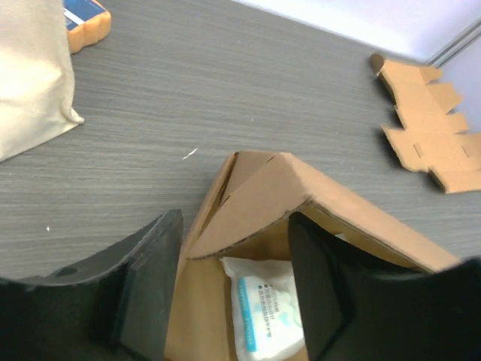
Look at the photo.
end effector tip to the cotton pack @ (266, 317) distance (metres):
0.15
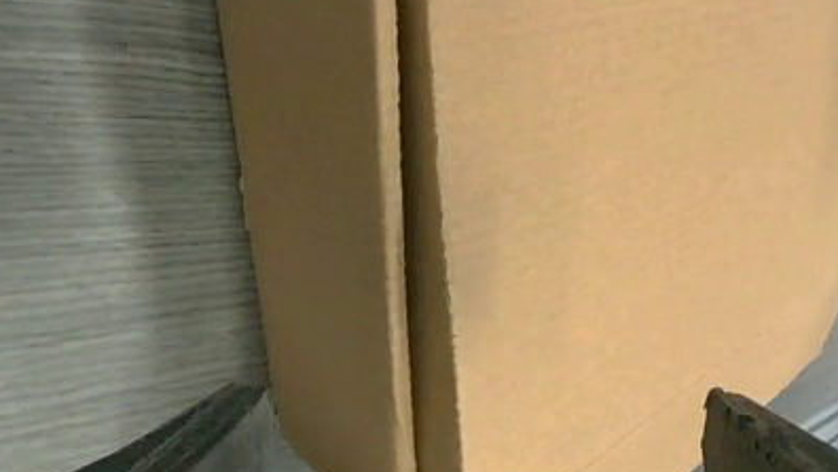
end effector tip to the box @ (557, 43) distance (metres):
0.08
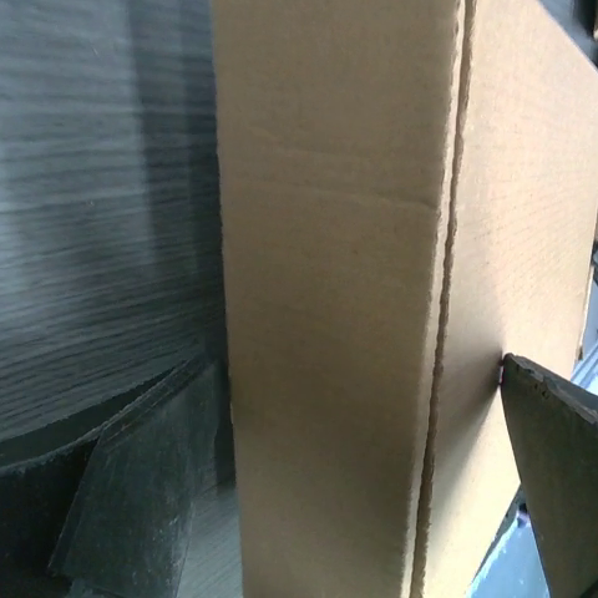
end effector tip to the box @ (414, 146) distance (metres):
0.08
